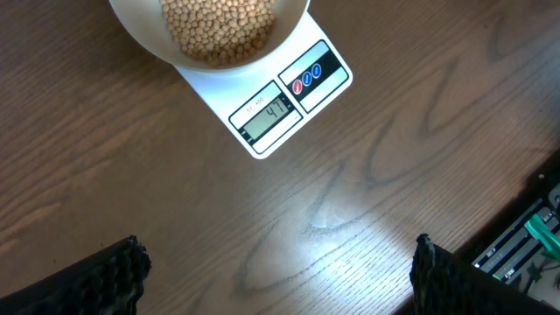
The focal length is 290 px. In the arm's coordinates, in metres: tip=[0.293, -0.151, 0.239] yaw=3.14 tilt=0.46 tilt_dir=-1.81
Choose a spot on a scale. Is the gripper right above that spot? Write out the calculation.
Scale: at (219, 99)
Spot straight below the gripper: (257, 184)
Gap right in the picture ≈ -0.042 m
Gap up in the picture ≈ 0.095 m
Picture right, in the arm's axes = (cos(yaw), sin(yaw)) = (cos(3.14), sin(3.14)) = (-1.000, 0.002)
Picture up, in the arm's axes = (-sin(yaw), cos(yaw)) = (-0.002, -1.000)
Move = gap right × picture right + gap up × picture up = -0.042 × (-1.000, 0.002) + 0.095 × (-0.002, -1.000) = (0.042, -0.095) m
Goal = tip + move = (0.293, -0.151) + (0.042, -0.095) = (0.335, -0.246) m
Distance to move = √(0.042² + (-0.095)²) = 0.104 m
Lined up (within 0.02 m)? 0.104 ≥ 0.02, so no
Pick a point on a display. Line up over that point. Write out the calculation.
Display: at (266, 114)
Spot straight below the gripper: (257, 184)
Gap right in the picture ≈ 0.009 m
Gap up in the picture ≈ 0.081 m
Picture right, in the arm's axes = (cos(yaw), sin(yaw)) = (cos(3.14), sin(3.14)) = (-1.000, 0.002)
Picture up, in the arm's axes = (-sin(yaw), cos(yaw)) = (-0.002, -1.000)
Move = gap right × picture right + gap up × picture up = 0.009 × (-1.000, 0.002) + 0.081 × (-0.002, -1.000) = (-0.009, -0.081) m
Goal = tip + move = (0.293, -0.151) + (-0.009, -0.081) = (0.284, -0.232) m
Distance to move = √((-0.009)² + (-0.081)²) = 0.081 m
Already lined up (within 0.02 m)? 0.081 ≥ 0.02, so no
